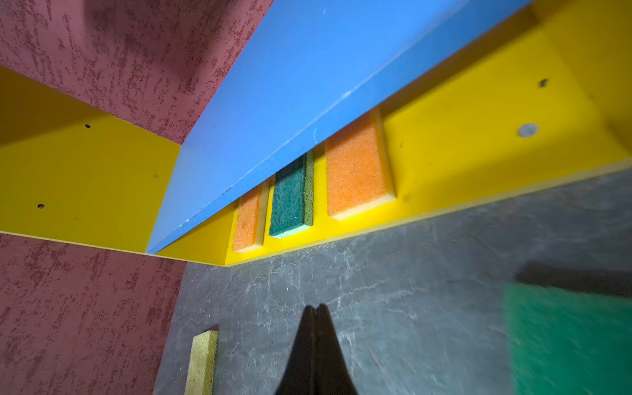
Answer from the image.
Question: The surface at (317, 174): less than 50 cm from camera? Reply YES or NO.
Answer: YES

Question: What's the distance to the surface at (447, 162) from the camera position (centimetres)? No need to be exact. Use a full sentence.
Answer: The distance from the camera to the surface at (447, 162) is 18 cm.

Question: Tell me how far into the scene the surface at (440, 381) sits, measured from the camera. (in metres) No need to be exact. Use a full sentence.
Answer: Looking through the camera, the surface at (440, 381) is about 0.15 m away.

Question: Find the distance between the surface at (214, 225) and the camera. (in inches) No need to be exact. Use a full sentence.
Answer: The camera is separated from the surface at (214, 225) by 17 in.

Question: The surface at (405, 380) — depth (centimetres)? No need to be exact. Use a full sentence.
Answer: Along the camera's viewing axis, the surface at (405, 380) is 16 cm out.

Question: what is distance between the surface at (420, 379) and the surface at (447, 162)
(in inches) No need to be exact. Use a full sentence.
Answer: The direct distance between the surface at (420, 379) and the surface at (447, 162) works out to 6 in.

